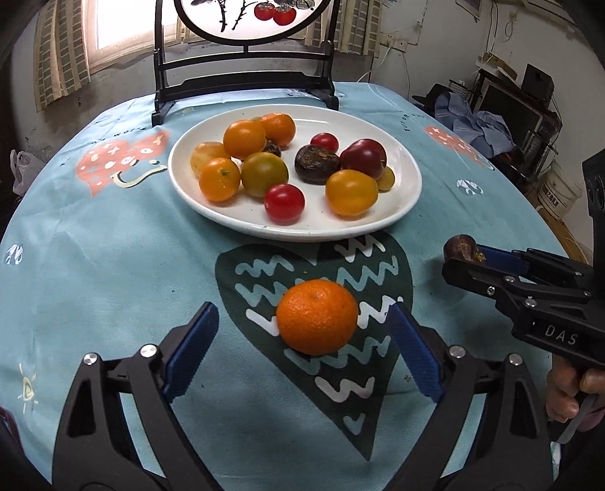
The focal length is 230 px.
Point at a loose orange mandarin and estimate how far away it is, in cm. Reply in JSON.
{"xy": [317, 316], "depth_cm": 11.0}
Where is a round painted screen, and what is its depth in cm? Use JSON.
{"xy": [242, 76], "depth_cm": 37.0}
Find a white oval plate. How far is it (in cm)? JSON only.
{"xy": [401, 212], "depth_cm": 15.9}
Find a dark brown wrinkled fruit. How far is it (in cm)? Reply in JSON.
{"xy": [460, 246], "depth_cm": 13.3}
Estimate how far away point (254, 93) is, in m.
0.435
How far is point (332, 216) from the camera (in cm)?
19.0
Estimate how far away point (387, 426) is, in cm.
9.5
